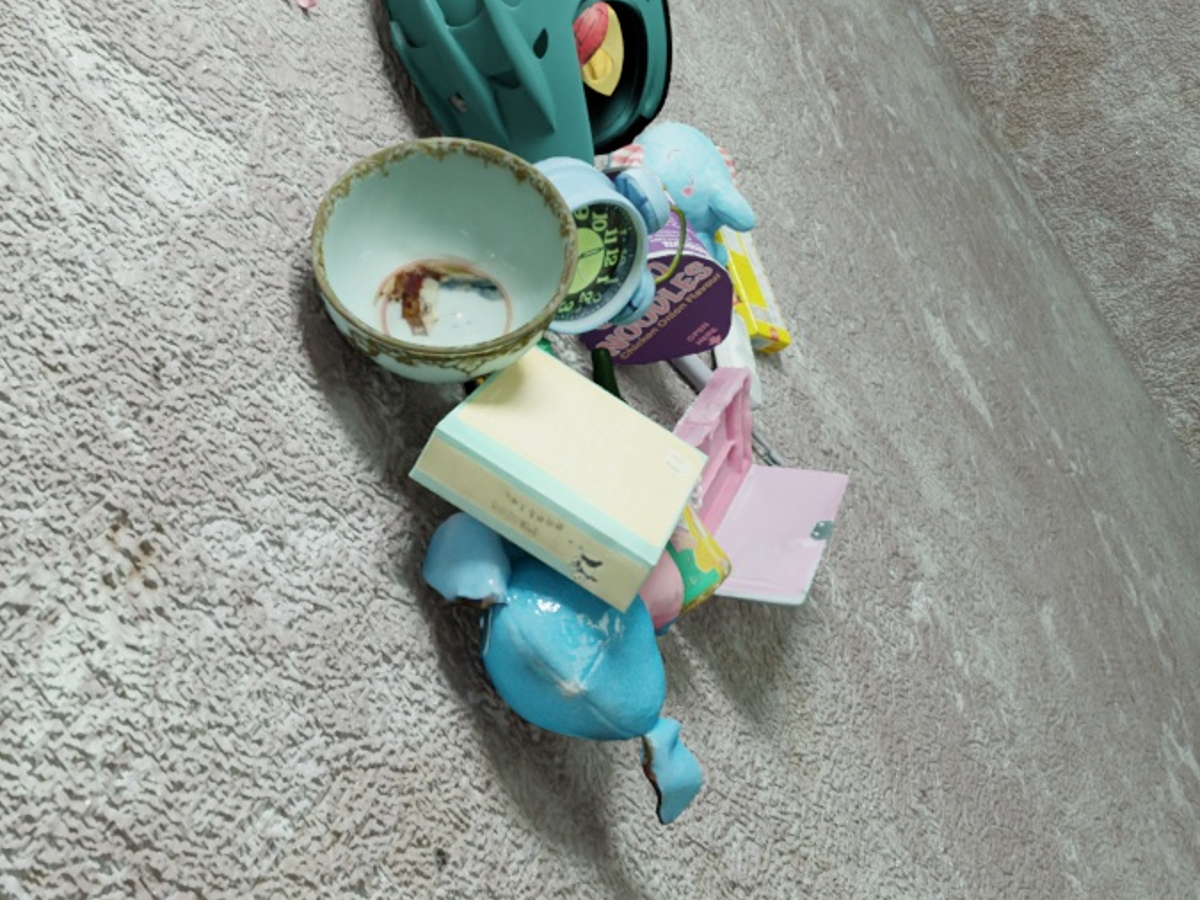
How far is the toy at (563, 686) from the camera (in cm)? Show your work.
Edge pixels: (423, 561), (702, 769)
Physical span ~ 20.8 cm
Span in the image = sqrt((702 - 423)**2 + (769 - 561)**2) = 348 px
Focal length ~ 1630 px
Depth = focal length * physical span / span in the image = 1630 * 20.8 / 348 = 97.4 cm
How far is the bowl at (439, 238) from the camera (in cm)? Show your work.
Edge pixels: (308, 261), (575, 260)
Physical span ~ 16.3 cm
Span in the image = sqrt((575 - 308)**2 + (261 - 260)**2) = 267 px
Depth = focal length * physical span / span in the image = 1630 * 16.3 / 267 = 99.5 cm
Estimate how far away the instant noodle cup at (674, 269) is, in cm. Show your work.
Edge pixels: (684, 212), (588, 349)
Physical span ~ 13.1 cm
Span in the image = sqrt((684 - 588)**2 + (349 - 212)**2) = 167 px
Depth = focal length * physical span / span in the image = 1630 * 13.1 / 167 = 127.9 cm
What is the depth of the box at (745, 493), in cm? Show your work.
Edge pixels: (737, 367), (798, 604)
Physical span ~ 18.5 cm
Span in the image = sqrt((798 - 737)**2 + (604 - 367)**2) = 245 px
Depth = focal length * physical span / span in the image = 1630 * 18.5 / 245 = 123.1 cm
